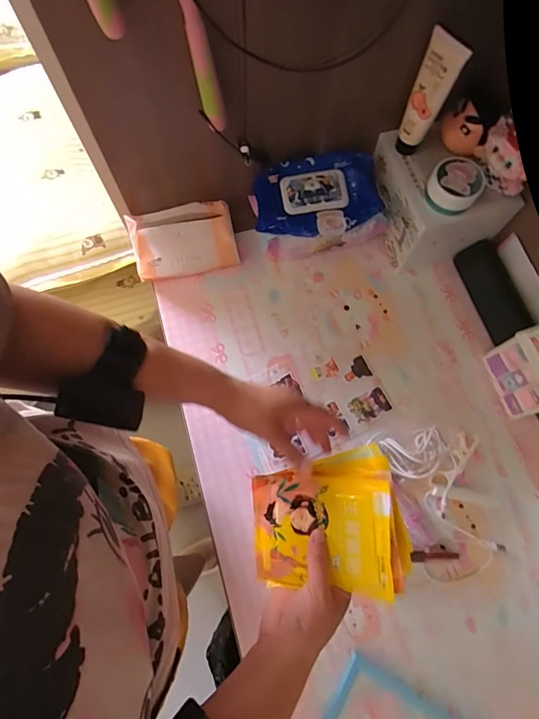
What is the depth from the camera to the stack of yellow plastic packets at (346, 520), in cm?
46.9
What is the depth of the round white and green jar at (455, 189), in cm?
55.8
